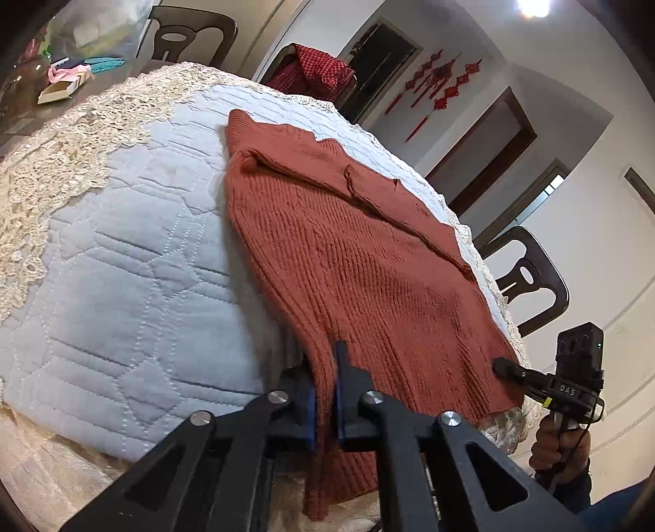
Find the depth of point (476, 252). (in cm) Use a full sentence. The range from the camera to point (476, 252) is 52.5 cm.
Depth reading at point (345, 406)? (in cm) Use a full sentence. Along the camera's viewing axis, point (345, 406) is 7.7 cm out.
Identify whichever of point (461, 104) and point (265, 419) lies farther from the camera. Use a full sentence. Of point (461, 104) and point (265, 419), the camera is farther from point (461, 104).
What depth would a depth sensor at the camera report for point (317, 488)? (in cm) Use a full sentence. The estimated depth of point (317, 488) from the camera is 8.0 cm.
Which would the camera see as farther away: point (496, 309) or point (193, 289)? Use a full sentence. Comparing point (496, 309) with point (193, 289), the object at greater depth is point (496, 309).
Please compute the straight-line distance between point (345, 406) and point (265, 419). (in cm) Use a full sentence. The vector from point (345, 406) to point (265, 419) has a length of 2.7 cm.
